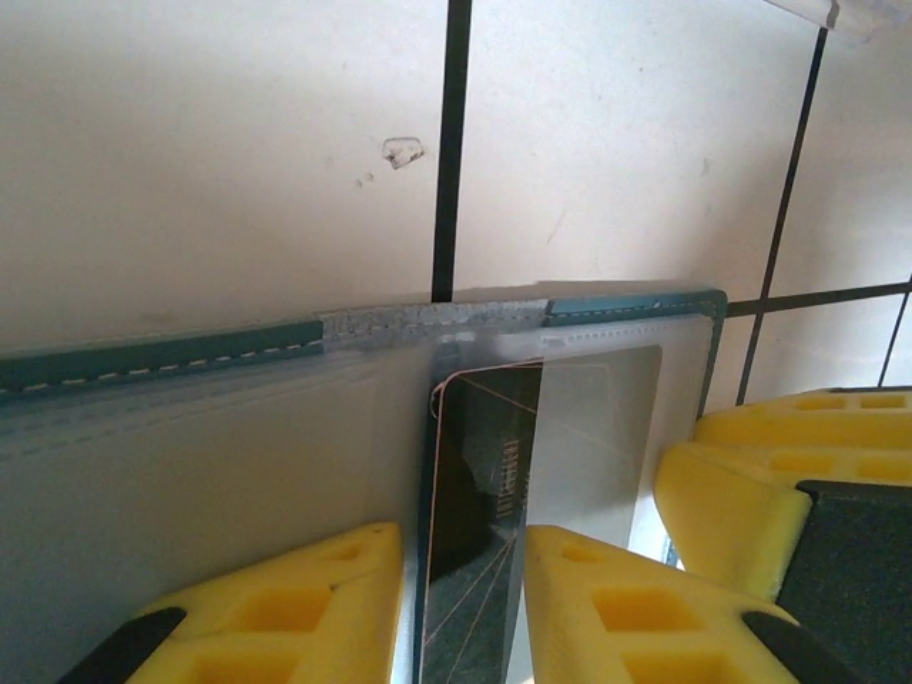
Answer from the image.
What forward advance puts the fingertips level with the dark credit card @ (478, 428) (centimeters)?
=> Estimated 1.0 centimeters.
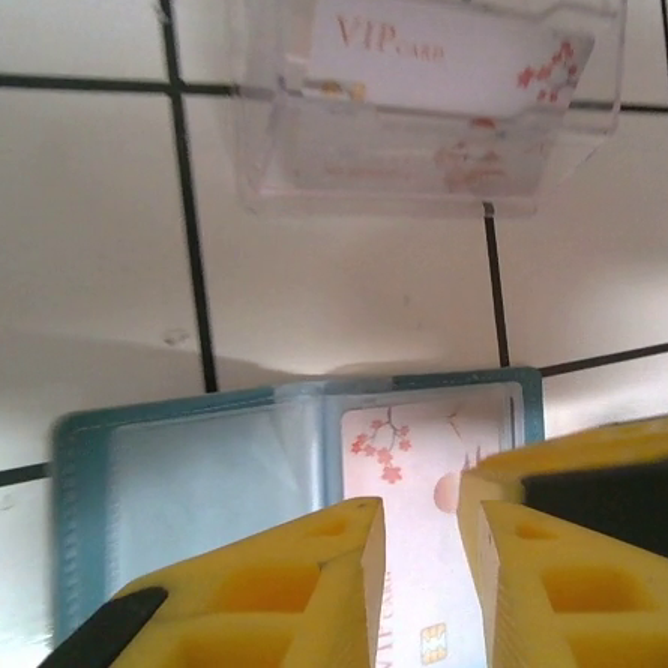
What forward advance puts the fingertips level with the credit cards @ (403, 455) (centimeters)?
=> Estimated 8.2 centimeters.
